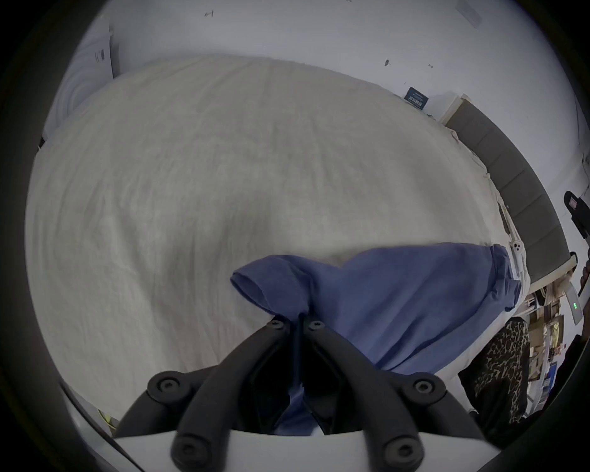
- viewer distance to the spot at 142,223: 12.5 cm
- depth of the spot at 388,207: 20.4 cm
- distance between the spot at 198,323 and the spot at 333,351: 9.7 cm
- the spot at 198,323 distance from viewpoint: 10.8 cm
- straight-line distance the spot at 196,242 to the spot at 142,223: 6.2 cm
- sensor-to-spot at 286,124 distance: 23.0 cm
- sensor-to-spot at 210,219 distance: 14.4 cm
